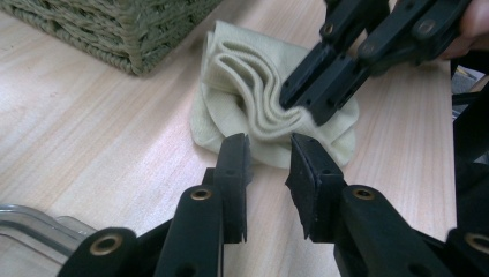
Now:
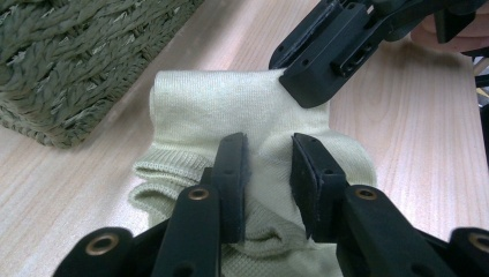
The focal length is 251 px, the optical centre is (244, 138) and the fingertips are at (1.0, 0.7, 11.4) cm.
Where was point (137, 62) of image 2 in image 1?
[187, 24]
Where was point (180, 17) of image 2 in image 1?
out of view
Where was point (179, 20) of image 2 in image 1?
out of view
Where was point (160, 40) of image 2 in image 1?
[203, 11]
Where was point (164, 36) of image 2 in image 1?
[206, 8]
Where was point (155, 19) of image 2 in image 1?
out of view
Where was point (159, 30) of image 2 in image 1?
[204, 3]
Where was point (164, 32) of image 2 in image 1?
[207, 5]
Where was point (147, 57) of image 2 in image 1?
[194, 21]
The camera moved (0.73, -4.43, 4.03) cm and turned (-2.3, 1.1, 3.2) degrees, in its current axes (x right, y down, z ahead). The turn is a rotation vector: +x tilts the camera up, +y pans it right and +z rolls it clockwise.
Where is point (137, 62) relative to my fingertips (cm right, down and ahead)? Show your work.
Match in image 1: (187, 24)
Lens distortion: small
Without the rotation = (187, 24) rotated by (2.3, -1.1, -3.2) degrees = (174, 15)
Shift in y = 15 − 62 = -47 px
Pixels from centre = 15 − 138 = -123 px
Depth = (focal length × move down − pixels from centre × move ahead) ÷ shift = (251 × (-4.43) − (-123) × 4.03) ÷ (-47) = (-1111.93 − (-495.69)) ÷ (-47) = -616.24 ÷ (-47) = 13.1 cm
Right of the camera = (x − centre x) × depth ÷ focal length = (137 − 244) × 13.1 ÷ 251 = -5.6 cm
Down from the camera = (y − centre y) × depth ÷ focal length = (62 − 138) × 13.1 ÷ 251 = -4.0 cm
Offset = (right, down, depth) − fingertips = (-5.6, -4.0, 13.1) − (1.0, 0.7, 11.4) = (-6.6, -4.7, 1.7) cm
Between the fingers? no
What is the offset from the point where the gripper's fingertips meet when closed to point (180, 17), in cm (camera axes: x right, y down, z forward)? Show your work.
Match in image 1: out of view, so can't triangulate
Estimated depth ≈ 14.8 cm
Right of the camera = (x − centre x) × depth ÷ focal length = (180 − 244) × 14.8 ÷ 251 = -3.8 cm
Down from the camera = (y − centre y) × depth ÷ focal length = (17 − 138) × 14.8 ÷ 251 = -7.1 cm
Offset = (right, down, depth) − fingertips = (-3.8, -7.1, 14.8) − (1.0, 0.7, 11.4) = (-4.8, -7.8, 3.4) cm
Between the fingers? no
